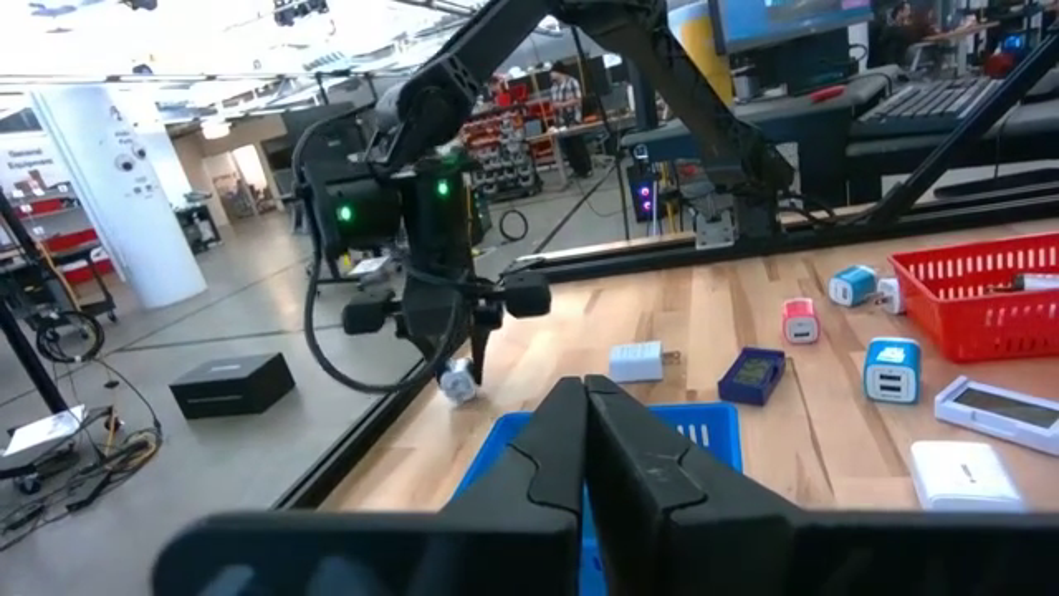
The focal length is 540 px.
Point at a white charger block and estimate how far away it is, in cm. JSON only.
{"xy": [637, 366], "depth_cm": 47.8}
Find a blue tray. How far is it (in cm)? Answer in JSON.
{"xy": [704, 421], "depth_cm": 31.7}
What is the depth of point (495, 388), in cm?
53.7
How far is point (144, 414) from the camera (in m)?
2.923
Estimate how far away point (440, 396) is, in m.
0.548
